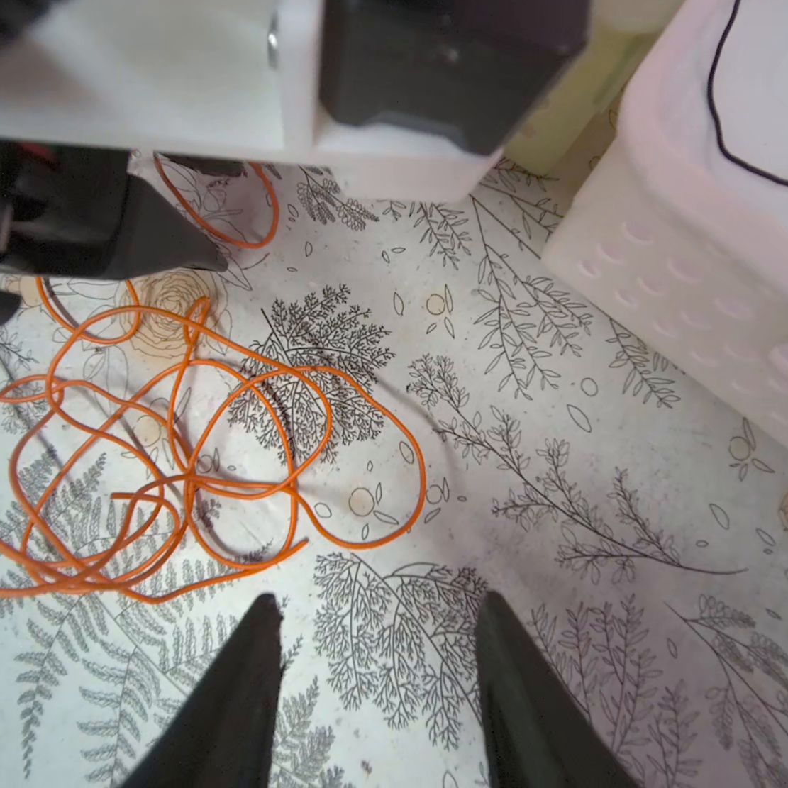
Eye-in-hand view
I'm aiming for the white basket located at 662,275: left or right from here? Right
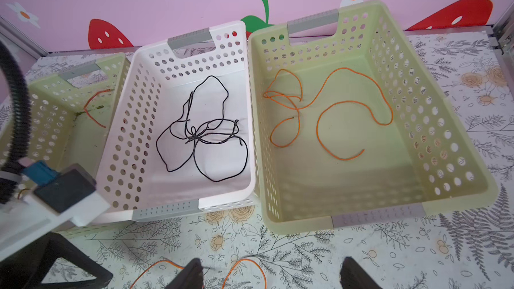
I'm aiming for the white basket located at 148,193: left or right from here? Left
